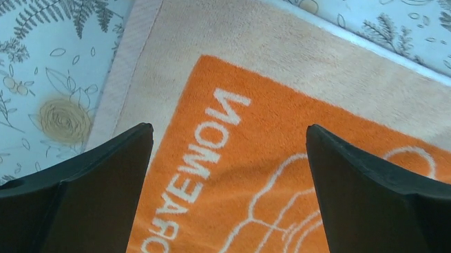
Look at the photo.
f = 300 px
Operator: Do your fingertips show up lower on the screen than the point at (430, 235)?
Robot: no
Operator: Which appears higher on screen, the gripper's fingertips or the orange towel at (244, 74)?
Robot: the orange towel at (244, 74)
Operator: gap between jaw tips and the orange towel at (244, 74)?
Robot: approximately 2.8 in
